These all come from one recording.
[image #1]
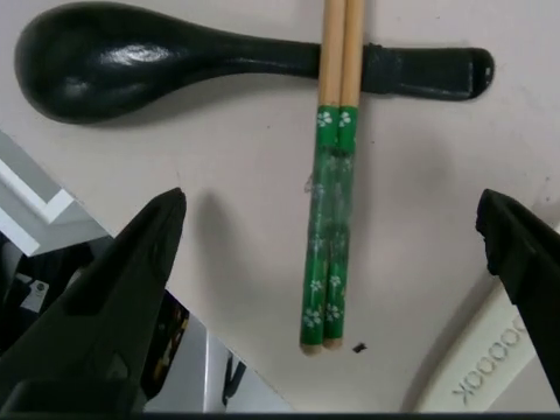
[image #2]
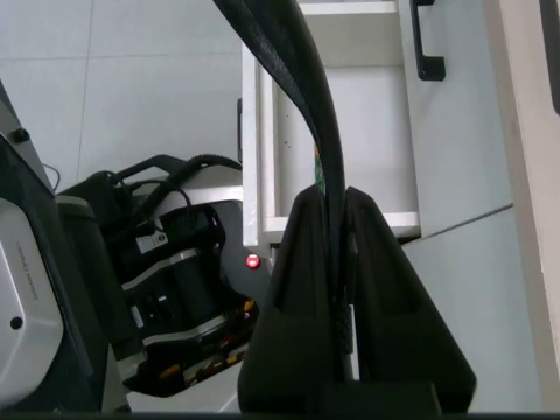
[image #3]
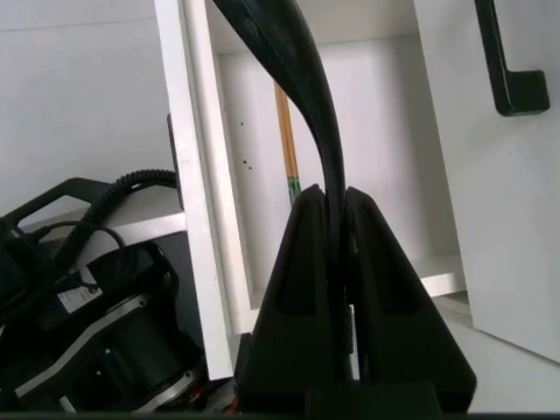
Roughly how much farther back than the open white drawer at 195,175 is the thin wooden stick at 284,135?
19.0 centimeters
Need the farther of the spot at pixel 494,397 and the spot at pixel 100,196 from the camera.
the spot at pixel 100,196
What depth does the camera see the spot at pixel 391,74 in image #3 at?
42.1 centimeters
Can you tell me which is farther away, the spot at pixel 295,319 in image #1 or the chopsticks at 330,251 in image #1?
the spot at pixel 295,319 in image #1
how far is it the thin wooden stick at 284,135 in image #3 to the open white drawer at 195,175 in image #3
21.1 centimeters
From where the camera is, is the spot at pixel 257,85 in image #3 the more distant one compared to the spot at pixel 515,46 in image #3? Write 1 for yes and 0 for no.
1
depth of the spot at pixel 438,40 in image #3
25.2 centimeters
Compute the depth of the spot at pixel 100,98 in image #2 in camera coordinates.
108.2 centimeters
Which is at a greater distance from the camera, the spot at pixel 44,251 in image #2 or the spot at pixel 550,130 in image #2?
the spot at pixel 44,251 in image #2
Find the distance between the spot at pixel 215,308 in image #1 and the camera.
13.9 centimeters
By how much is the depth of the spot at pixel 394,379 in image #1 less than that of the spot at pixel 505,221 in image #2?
7.9 centimeters
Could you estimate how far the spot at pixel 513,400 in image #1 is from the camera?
13.4 centimeters
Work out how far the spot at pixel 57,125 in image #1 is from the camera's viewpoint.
14.0 centimeters
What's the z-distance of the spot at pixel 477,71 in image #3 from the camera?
21.6 centimeters
